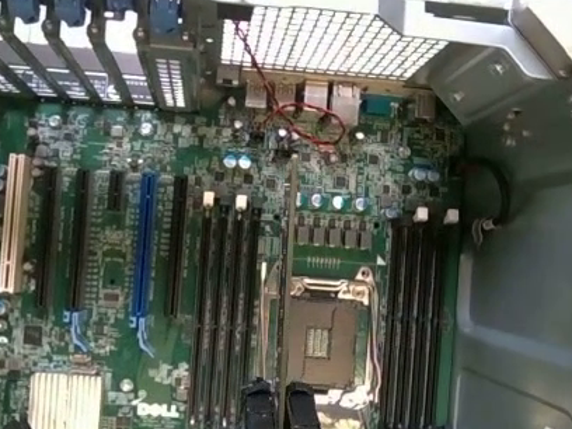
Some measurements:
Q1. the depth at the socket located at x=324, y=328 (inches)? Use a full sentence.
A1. Along the camera's viewing axis, the socket located at x=324, y=328 is 14.1 inches out.

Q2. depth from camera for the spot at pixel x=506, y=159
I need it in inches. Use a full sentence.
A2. Looking through the camera, the spot at pixel x=506, y=159 is about 13.1 inches away.

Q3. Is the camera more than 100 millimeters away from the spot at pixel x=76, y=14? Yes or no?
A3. yes

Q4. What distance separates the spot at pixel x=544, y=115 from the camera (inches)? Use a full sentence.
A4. The spot at pixel x=544, y=115 sits 11.2 inches from the camera.

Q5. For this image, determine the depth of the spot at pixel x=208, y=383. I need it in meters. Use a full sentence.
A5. In camera coordinates, the spot at pixel x=208, y=383 has a depth of 0.342 meters.

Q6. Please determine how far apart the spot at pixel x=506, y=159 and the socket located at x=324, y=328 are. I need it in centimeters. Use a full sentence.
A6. The distance from the spot at pixel x=506, y=159 to the socket located at x=324, y=328 is 14.9 centimeters.

